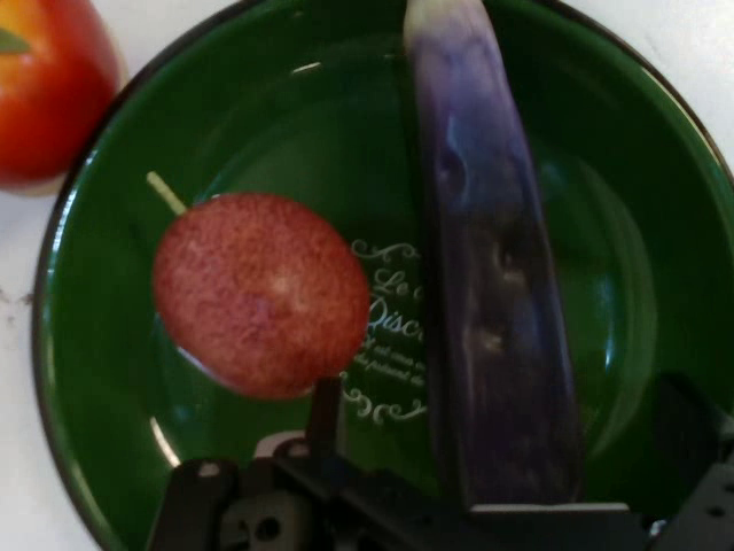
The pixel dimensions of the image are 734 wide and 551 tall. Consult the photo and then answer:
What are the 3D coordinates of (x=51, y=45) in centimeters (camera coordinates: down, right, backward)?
(-6.7, -9.2, -20.3)

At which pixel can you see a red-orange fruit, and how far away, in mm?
(46,93), 205 mm

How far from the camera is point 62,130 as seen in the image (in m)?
0.214

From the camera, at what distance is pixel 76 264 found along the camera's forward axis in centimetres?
22.7

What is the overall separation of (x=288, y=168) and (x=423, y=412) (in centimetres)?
9.9

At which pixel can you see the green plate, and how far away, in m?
(126, 379), 0.240 m

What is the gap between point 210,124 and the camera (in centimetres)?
24.1

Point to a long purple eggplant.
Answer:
(494,287)

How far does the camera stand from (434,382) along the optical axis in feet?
0.730

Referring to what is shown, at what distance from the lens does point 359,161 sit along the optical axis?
248 millimetres

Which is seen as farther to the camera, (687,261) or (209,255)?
(687,261)

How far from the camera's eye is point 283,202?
0.211 metres

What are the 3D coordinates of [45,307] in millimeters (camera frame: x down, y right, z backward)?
(10, -102, -222)

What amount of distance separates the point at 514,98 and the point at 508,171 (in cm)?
5.5

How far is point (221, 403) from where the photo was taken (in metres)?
0.245

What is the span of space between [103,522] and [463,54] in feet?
0.592

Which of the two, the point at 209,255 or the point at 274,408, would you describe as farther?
the point at 274,408

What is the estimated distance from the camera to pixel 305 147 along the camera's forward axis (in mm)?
249

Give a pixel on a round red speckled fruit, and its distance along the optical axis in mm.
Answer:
(263, 294), 193 mm

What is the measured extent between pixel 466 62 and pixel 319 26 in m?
0.058

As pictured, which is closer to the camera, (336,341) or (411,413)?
(336,341)
